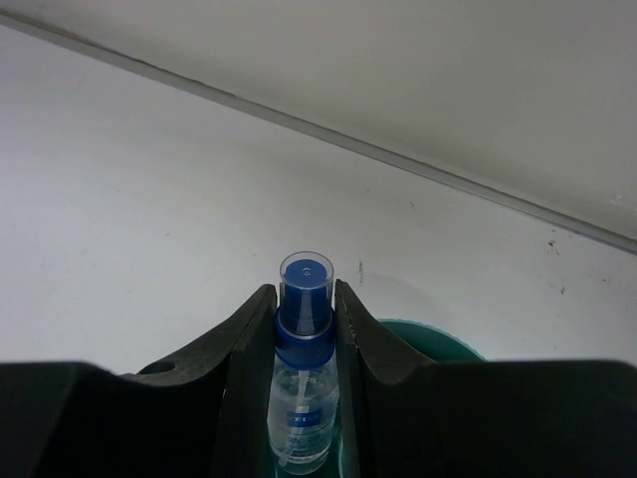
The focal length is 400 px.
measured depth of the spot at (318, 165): 397 millimeters.
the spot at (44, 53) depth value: 482 millimeters.
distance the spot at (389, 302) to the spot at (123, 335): 224 millimeters.
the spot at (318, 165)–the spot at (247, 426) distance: 332 millimeters.
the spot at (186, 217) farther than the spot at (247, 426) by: 287 millimeters.
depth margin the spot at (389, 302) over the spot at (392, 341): 243 millimeters.
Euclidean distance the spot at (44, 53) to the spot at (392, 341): 590 millimeters.
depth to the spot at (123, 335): 326 millimeters.
